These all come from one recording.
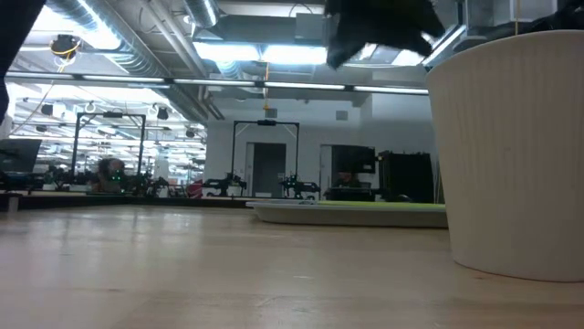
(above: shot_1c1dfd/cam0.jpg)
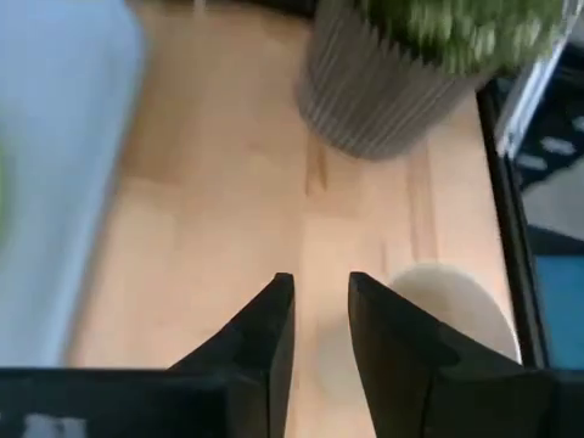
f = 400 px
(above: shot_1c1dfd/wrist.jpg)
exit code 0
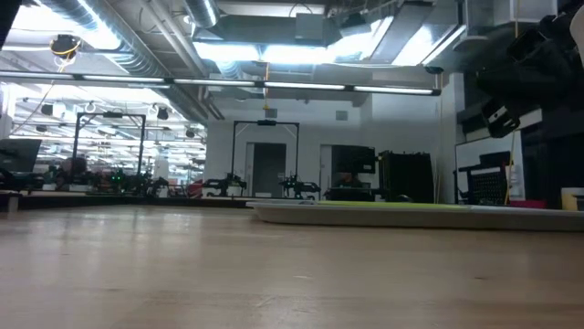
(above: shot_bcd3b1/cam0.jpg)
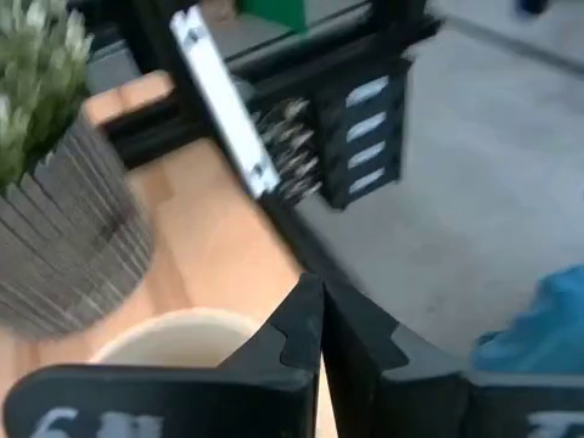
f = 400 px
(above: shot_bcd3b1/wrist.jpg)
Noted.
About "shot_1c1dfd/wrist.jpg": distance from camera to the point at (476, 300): 199 millimetres
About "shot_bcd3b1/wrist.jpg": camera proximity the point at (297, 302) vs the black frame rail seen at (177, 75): the point at (297, 302)
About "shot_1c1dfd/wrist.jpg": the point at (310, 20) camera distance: 391 millimetres
